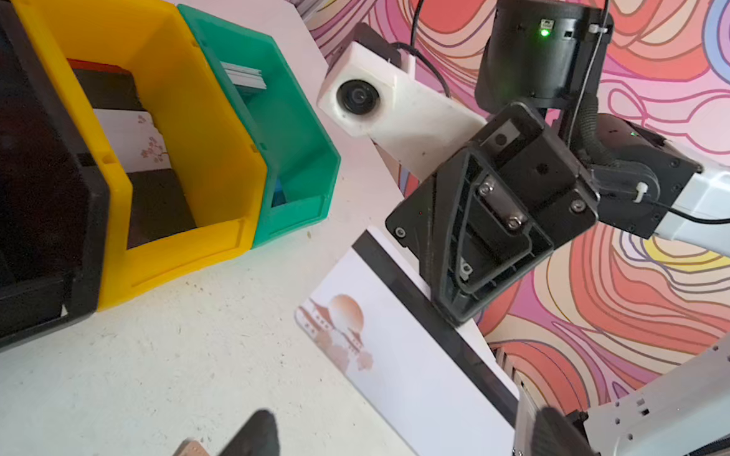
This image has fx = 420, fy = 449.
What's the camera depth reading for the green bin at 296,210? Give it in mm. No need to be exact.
Approx. 388 mm
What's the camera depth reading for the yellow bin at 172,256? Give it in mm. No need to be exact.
Approx. 268 mm
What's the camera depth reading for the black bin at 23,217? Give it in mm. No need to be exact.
Approx. 227 mm
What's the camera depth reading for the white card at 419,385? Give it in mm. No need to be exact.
Approx. 130 mm
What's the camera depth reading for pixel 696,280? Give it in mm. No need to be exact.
Approx. 615 mm
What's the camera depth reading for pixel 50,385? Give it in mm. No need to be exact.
Approx. 229 mm
